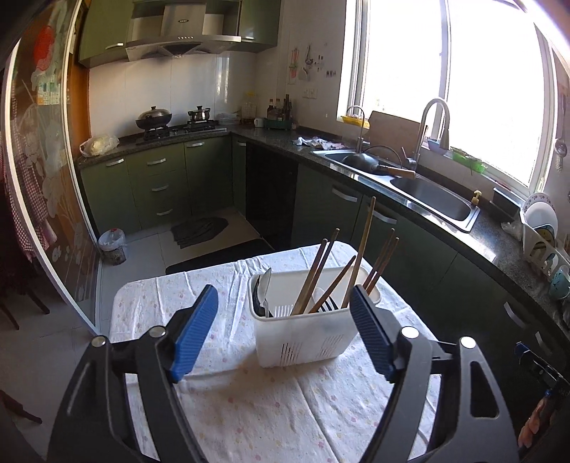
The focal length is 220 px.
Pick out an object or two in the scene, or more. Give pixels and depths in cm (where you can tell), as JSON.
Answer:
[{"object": "metal spoon", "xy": [264, 289], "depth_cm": 24.1}, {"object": "dark granite counter", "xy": [492, 235]}, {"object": "window-side dish rack", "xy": [542, 242]}, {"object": "white utensil holder", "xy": [303, 331], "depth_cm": 22.4}, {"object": "small table", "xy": [249, 410], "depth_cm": 23.1}, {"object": "sink", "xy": [433, 196], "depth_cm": 87.6}]

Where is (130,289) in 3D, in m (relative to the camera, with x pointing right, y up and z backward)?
(-0.332, -0.122, -0.380)

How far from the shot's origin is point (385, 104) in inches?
46.22

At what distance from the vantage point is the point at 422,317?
0.65 m

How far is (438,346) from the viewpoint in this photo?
2.45 inches

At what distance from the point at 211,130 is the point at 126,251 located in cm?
118.8

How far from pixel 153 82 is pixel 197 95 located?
1.607ft

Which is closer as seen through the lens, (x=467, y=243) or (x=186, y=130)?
(x=467, y=243)

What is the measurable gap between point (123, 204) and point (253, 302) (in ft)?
5.66

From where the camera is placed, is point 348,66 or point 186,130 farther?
point 186,130

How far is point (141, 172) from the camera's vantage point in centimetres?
136.4

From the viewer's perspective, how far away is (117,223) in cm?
141.8

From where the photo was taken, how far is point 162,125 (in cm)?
145.5

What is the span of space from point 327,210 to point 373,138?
2.020 ft

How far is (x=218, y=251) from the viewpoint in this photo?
5.258 ft

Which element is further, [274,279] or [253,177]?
[253,177]

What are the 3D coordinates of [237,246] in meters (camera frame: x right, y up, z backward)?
(-0.348, -0.100, -1.658)

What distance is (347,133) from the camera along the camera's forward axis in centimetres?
138.1
